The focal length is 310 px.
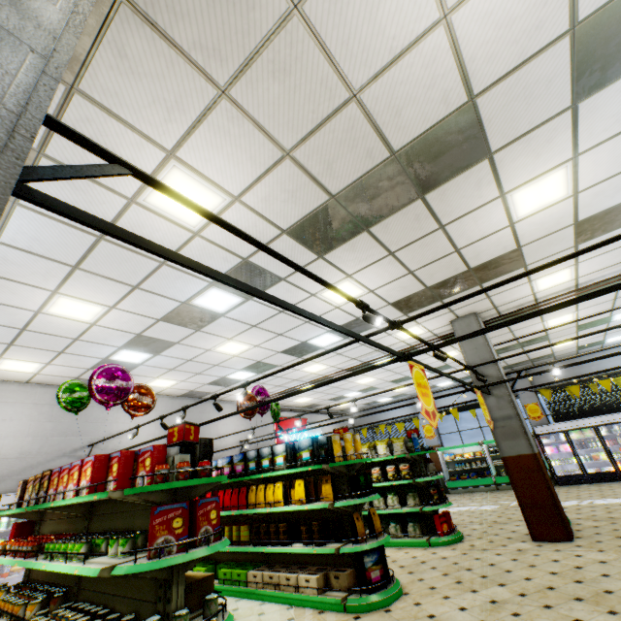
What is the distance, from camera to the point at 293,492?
5852 millimetres

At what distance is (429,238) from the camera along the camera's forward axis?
5184 millimetres

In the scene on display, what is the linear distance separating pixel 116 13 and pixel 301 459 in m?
6.15

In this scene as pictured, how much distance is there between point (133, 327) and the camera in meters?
6.54

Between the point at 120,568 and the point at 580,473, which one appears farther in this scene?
the point at 580,473

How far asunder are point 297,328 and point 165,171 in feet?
15.9

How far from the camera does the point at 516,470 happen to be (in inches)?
267

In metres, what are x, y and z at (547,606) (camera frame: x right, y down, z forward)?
(2.91, 3.63, 3.80)

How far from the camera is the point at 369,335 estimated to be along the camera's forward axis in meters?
4.18

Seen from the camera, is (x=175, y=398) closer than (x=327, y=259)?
No

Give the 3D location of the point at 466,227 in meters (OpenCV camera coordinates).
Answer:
(2.54, -1.35, 5.06)

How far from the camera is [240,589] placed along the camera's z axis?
223 inches

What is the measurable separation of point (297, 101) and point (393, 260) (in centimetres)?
328

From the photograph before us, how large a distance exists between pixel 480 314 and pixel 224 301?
6.79 m

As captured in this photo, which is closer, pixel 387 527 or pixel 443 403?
pixel 387 527

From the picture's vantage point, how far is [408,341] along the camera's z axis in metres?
9.60

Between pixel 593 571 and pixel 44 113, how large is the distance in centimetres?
759

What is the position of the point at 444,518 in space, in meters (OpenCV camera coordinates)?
(3.17, 4.91, 7.33)

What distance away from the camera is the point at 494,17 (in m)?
2.63

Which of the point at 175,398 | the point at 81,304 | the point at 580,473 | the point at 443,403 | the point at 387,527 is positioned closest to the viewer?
the point at 81,304

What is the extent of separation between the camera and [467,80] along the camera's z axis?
9.98ft

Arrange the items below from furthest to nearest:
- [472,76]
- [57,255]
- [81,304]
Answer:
[81,304] > [57,255] > [472,76]

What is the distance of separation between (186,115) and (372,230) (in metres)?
2.89
